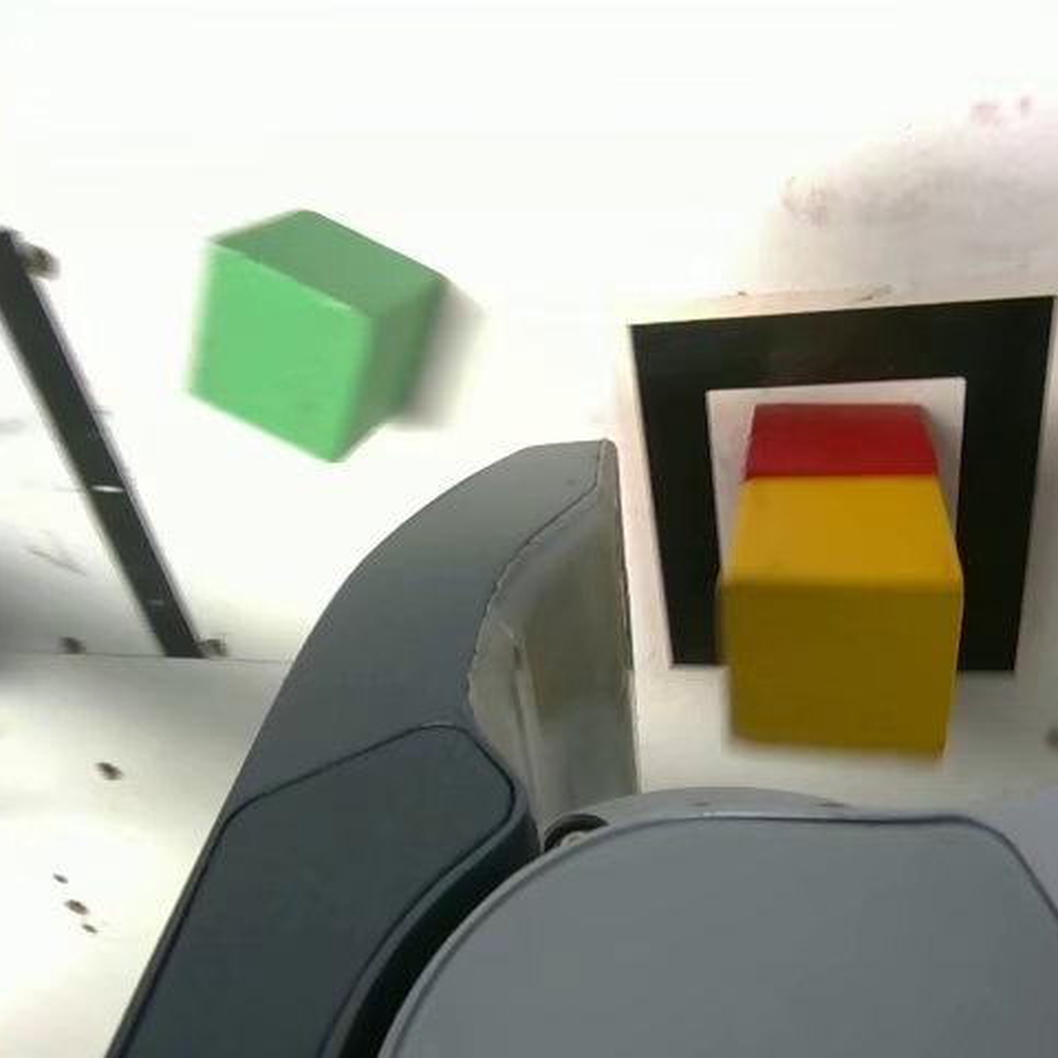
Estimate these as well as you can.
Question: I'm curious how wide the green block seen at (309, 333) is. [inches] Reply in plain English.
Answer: My estimate is 2.5 inches.

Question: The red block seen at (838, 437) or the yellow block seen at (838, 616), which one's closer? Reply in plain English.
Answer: The yellow block, I think.

